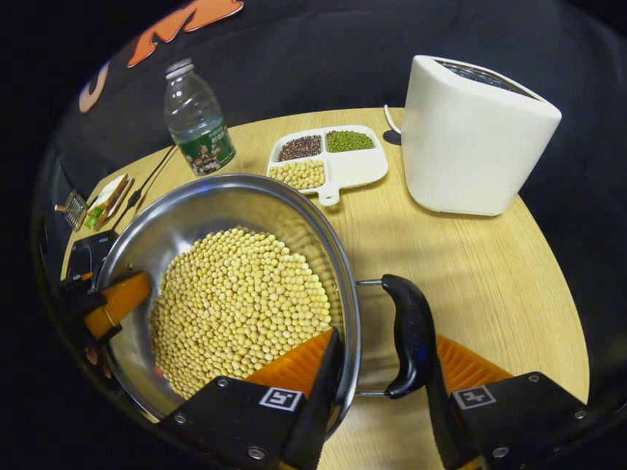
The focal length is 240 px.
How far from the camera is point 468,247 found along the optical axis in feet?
0.69

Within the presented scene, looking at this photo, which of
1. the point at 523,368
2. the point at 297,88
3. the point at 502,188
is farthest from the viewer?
the point at 297,88

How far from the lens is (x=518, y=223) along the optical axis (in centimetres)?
21.6

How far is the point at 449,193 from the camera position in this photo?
0.711 ft

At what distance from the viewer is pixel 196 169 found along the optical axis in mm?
259

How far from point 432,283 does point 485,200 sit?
0.12m

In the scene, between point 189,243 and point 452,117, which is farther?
point 189,243

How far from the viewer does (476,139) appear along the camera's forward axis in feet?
0.51

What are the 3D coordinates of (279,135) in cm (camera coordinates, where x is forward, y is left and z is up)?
(41.7, 7.2, 21.1)

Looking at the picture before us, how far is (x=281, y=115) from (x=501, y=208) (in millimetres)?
542

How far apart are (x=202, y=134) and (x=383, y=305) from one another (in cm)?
27.5

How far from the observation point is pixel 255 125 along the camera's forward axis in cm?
47.3

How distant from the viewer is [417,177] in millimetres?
229

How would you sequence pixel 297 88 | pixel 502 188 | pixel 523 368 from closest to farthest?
pixel 523 368 → pixel 502 188 → pixel 297 88

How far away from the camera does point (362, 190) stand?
0.28 metres

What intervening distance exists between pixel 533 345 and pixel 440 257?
150 millimetres

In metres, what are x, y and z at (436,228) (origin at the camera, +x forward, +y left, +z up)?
(0.233, -0.131, 0.010)

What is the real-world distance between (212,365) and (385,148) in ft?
1.26

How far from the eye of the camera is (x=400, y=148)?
1.099 feet

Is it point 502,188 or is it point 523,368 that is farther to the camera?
point 502,188

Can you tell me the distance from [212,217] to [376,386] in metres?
0.24

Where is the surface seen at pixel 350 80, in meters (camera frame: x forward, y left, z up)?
(0.440, -0.056, 0.402)
